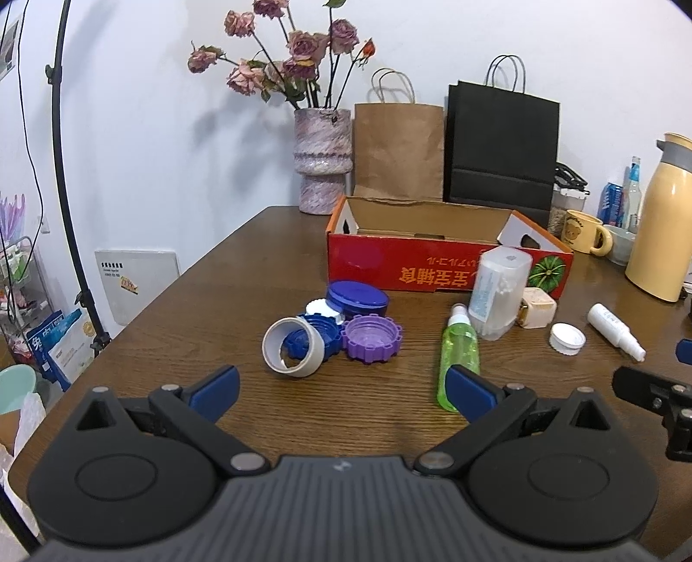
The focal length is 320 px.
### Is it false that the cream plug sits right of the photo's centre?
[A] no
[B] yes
A

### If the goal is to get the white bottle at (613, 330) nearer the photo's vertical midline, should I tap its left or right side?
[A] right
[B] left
A

